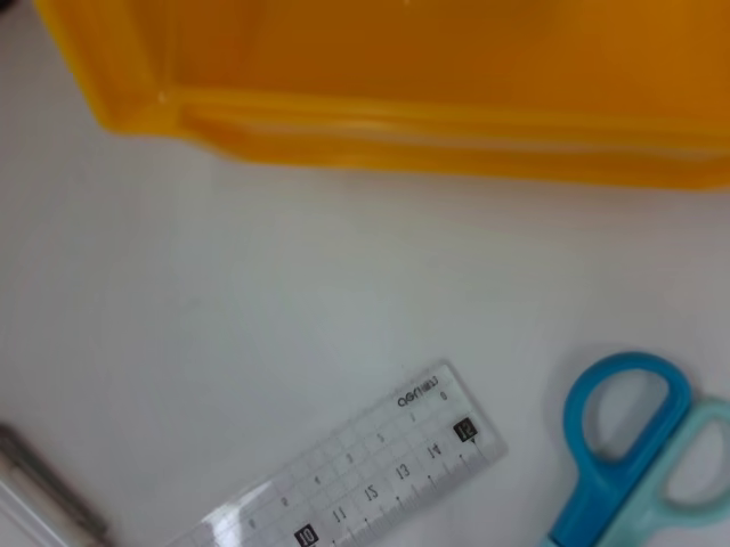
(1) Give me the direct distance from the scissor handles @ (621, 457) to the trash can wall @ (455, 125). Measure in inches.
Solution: 4.2
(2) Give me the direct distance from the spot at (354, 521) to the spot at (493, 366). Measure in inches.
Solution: 2.2
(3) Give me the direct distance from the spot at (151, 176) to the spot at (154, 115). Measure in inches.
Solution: 2.5
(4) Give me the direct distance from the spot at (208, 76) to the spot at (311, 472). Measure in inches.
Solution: 4.1
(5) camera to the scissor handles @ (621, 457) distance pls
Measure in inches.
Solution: 7.2
